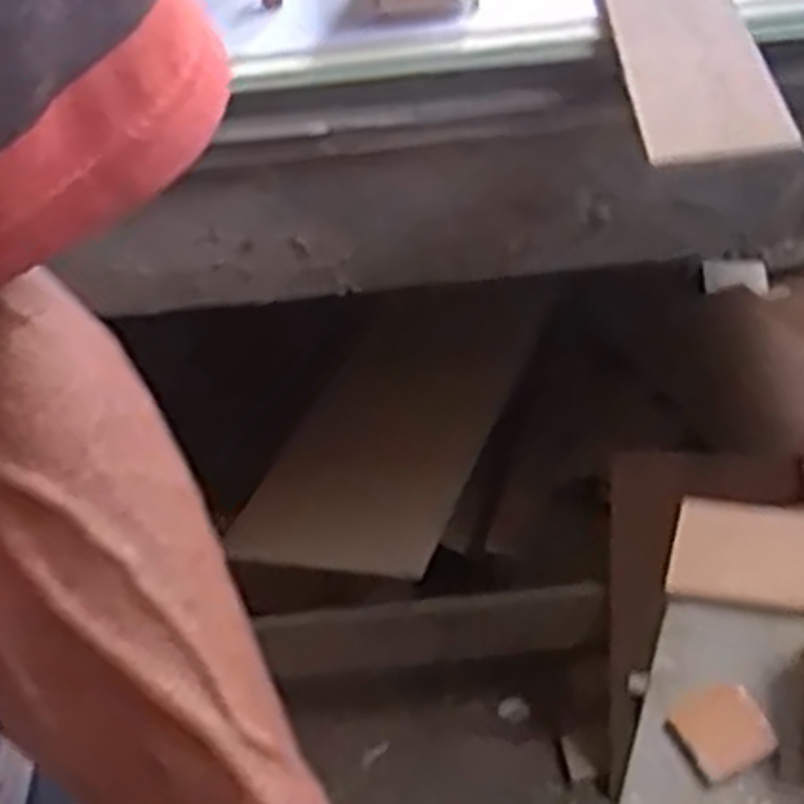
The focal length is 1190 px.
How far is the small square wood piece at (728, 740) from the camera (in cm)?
57.4
